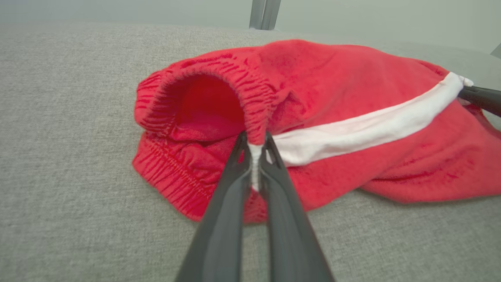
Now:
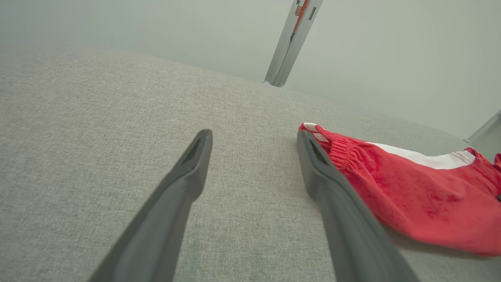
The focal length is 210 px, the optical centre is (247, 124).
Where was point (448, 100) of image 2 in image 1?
[470, 12]
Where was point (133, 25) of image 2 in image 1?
out of view
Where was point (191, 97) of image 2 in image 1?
[132, 72]
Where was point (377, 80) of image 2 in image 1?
[386, 1]
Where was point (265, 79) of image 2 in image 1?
[250, 24]
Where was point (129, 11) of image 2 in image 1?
out of view
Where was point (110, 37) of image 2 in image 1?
[44, 12]
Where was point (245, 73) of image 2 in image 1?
[224, 22]
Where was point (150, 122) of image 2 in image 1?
[59, 131]
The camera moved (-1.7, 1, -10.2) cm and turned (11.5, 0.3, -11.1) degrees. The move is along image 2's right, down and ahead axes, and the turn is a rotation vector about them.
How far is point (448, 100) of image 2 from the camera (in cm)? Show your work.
In image 1: (470, 12)
Lens distortion: too large to triangulate
Depth ≈ 79.9 cm
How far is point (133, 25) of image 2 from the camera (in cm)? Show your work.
In image 1: out of view, so can't triangulate
Depth ≈ 60.2 cm
